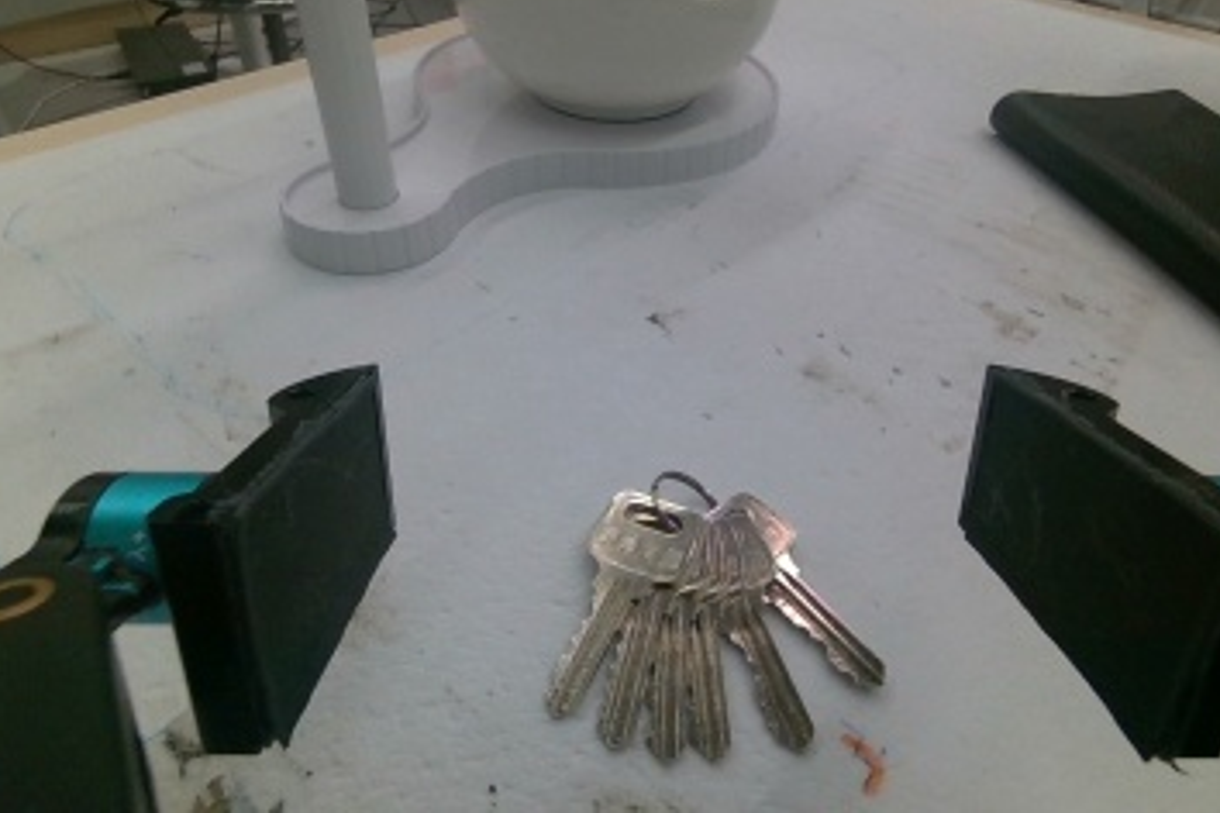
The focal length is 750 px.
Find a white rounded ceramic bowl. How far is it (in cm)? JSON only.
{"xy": [622, 46], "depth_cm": 27.1}
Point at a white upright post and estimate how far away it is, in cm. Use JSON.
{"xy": [346, 91], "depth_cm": 22.9}
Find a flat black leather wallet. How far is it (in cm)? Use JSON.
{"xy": [1190, 194], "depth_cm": 28.1}
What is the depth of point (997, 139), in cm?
35.3
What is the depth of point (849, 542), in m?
0.177
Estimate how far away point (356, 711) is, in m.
0.143
